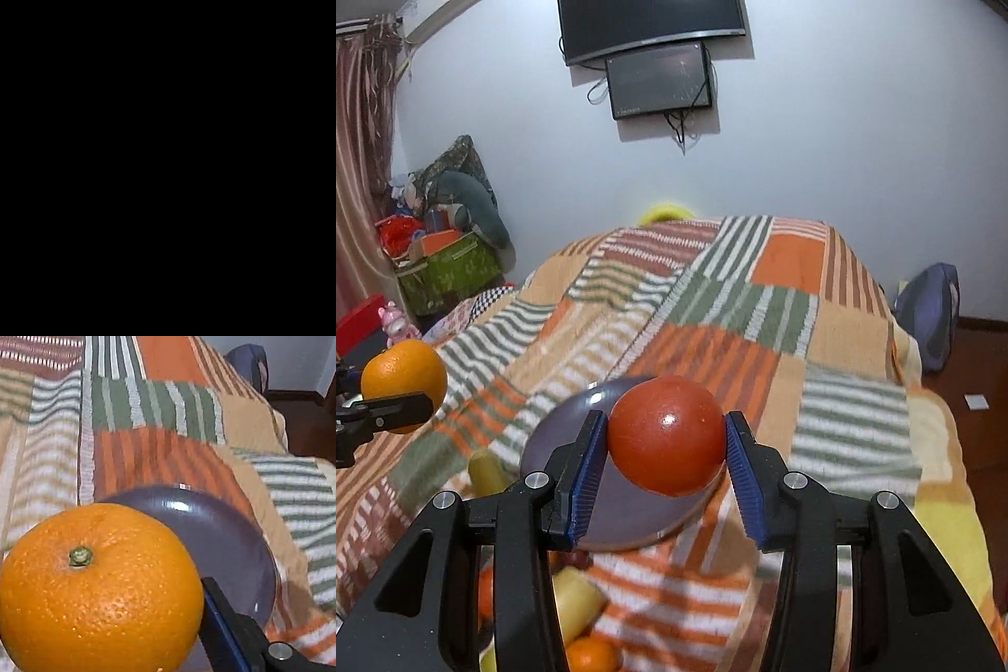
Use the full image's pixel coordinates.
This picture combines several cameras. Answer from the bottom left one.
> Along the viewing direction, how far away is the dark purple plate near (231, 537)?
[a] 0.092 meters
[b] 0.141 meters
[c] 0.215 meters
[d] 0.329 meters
[d]
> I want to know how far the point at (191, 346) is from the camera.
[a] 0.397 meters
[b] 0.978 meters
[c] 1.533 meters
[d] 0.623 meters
[d]
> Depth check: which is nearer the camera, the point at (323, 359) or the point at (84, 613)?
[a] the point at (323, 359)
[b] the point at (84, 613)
[b]
